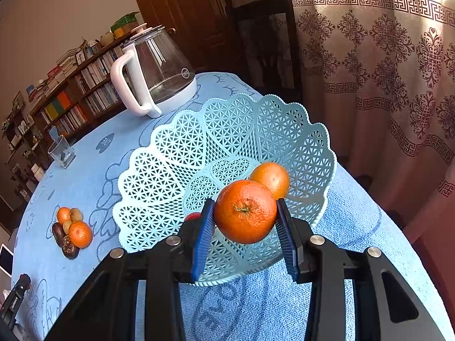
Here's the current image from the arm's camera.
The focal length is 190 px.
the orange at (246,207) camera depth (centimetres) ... 10.2
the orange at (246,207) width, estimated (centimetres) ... 3.6
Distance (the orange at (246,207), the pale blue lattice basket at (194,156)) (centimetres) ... 16.2
